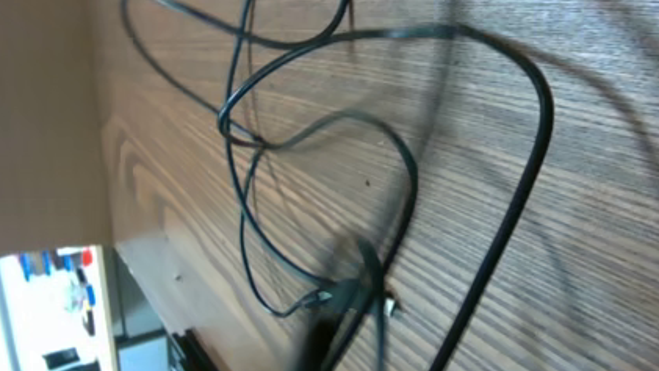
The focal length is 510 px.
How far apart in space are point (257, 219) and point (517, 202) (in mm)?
215

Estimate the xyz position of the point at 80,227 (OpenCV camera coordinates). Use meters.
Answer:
(-0.395, 0.069, 0.848)

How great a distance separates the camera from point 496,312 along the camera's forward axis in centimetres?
17.3

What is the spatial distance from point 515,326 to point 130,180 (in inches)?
24.16

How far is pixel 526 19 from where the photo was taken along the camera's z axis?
15.1 centimetres

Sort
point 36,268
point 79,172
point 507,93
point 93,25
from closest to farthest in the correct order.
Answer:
point 507,93 < point 93,25 < point 79,172 < point 36,268

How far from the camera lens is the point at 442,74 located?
0.184 metres

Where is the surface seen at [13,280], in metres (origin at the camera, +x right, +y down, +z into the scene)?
(-1.292, 0.397, 2.189)

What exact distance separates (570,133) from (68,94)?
0.788 metres

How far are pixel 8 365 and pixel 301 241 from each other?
2549 mm

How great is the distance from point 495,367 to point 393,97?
0.367 ft

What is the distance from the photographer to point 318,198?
272 mm

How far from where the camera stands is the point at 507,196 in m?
0.163

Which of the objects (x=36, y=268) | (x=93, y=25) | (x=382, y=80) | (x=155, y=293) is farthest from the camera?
(x=36, y=268)

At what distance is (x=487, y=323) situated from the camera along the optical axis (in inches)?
7.00

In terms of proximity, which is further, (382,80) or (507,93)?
(382,80)

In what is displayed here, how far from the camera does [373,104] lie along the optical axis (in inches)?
8.67

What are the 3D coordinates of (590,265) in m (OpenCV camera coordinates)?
(0.076, 0.023, 0.140)

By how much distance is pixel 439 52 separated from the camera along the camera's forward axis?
183mm

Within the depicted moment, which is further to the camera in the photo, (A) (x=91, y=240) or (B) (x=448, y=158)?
(A) (x=91, y=240)

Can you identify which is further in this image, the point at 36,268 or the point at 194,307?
the point at 36,268

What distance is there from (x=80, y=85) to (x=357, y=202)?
67.9 cm

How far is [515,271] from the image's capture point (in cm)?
16.4
